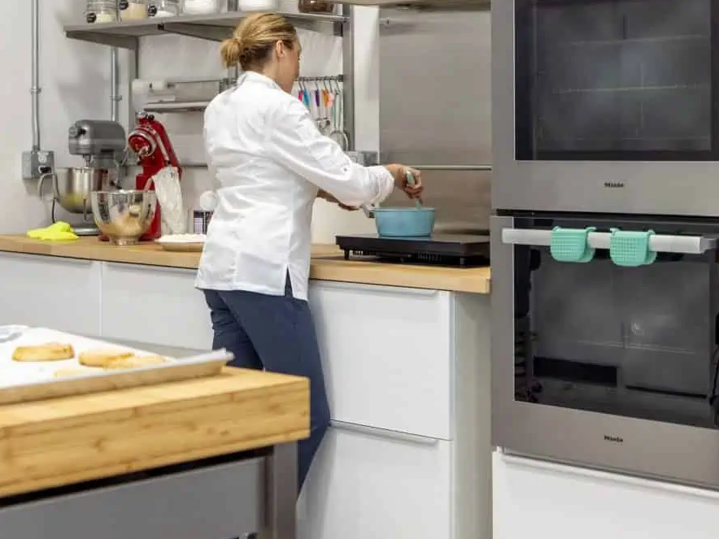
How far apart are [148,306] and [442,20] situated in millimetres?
1203

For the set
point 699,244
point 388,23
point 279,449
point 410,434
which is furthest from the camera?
point 388,23

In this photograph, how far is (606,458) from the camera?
10.5 ft

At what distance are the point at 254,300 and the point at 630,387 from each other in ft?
3.35

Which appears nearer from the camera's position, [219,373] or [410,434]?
[219,373]

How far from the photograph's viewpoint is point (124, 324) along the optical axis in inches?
175

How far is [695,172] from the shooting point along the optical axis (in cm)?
300

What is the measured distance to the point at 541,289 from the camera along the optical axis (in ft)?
10.9

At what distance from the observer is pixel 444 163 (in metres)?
4.21

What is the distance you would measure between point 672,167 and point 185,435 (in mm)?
1546

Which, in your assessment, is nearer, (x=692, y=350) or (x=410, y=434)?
(x=692, y=350)

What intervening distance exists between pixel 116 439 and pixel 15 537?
160 millimetres

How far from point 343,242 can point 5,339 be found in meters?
1.67

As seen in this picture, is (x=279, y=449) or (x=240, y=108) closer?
(x=279, y=449)

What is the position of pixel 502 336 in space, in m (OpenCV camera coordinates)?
(0.33, 0.16, 3.39)

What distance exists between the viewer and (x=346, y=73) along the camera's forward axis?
179 inches

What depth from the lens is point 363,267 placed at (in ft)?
12.0

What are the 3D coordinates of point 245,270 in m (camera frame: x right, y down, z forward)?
(-0.28, 0.00, 3.68)

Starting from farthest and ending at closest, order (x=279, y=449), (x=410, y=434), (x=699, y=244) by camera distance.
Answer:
(x=410, y=434), (x=699, y=244), (x=279, y=449)

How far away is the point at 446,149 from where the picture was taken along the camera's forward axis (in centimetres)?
420

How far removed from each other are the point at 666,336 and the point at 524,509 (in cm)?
58

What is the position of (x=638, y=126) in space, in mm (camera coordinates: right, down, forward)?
(607, -312, 3124)

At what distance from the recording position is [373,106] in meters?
4.49
